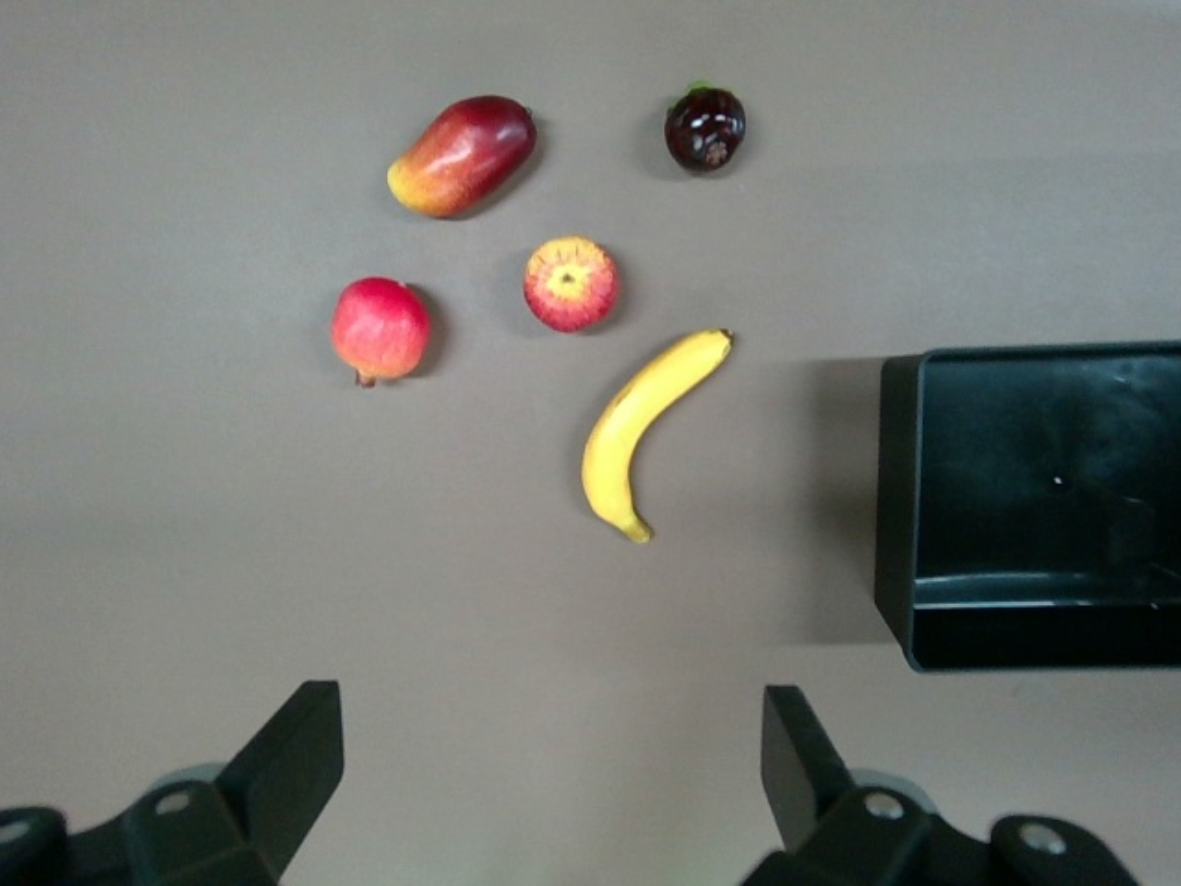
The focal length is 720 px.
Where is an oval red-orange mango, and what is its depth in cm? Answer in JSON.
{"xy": [464, 155], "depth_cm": 53.2}
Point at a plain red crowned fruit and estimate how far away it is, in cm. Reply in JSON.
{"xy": [379, 331], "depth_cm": 54.2}
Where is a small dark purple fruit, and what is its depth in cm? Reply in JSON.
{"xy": [705, 130], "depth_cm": 52.3}
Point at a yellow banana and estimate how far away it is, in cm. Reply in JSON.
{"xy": [639, 423], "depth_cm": 57.9}
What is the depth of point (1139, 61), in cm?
54.6
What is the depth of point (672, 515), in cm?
62.6
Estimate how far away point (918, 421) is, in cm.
50.2
